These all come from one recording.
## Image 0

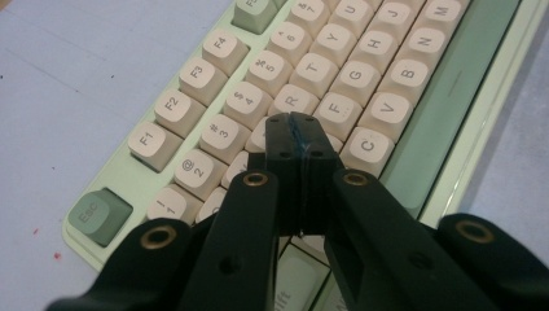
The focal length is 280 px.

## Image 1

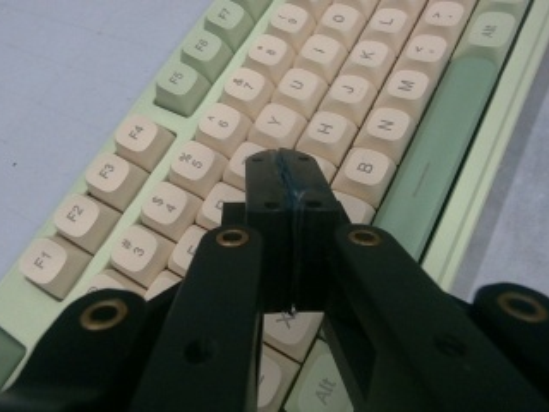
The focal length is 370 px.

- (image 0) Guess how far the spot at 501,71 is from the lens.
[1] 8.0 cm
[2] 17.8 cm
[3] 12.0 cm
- [3] 12.0 cm
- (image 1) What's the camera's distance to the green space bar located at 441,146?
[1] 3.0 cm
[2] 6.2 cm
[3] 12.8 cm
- [3] 12.8 cm
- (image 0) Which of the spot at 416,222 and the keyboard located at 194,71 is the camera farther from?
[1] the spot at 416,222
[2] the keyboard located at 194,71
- [2] the keyboard located at 194,71
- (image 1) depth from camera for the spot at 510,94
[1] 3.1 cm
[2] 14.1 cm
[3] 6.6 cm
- [2] 14.1 cm
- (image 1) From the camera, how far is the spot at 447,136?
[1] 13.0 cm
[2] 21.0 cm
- [1] 13.0 cm
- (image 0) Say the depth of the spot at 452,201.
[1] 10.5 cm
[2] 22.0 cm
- [1] 10.5 cm
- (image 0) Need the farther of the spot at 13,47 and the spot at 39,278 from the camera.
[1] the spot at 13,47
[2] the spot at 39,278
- [1] the spot at 13,47
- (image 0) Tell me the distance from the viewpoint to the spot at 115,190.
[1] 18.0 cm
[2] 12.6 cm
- [2] 12.6 cm
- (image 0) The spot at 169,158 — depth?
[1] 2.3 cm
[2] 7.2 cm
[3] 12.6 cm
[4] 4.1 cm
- [3] 12.6 cm
